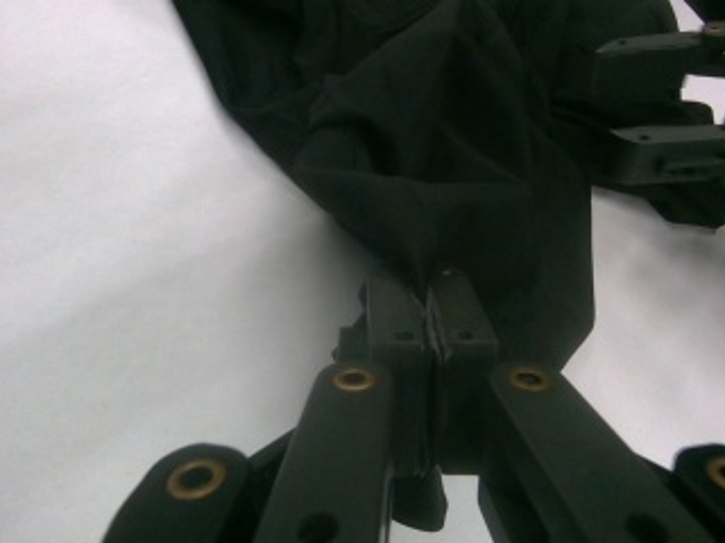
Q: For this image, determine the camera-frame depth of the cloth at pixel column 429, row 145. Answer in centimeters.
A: 15.2 centimeters
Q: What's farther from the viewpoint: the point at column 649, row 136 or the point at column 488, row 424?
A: The point at column 649, row 136
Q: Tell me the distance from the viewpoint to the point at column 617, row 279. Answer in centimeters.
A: 23.5 centimeters
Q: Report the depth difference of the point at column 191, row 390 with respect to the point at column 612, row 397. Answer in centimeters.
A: -7.2 centimeters
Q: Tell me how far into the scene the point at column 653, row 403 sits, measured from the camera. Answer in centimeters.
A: 21.0 centimeters
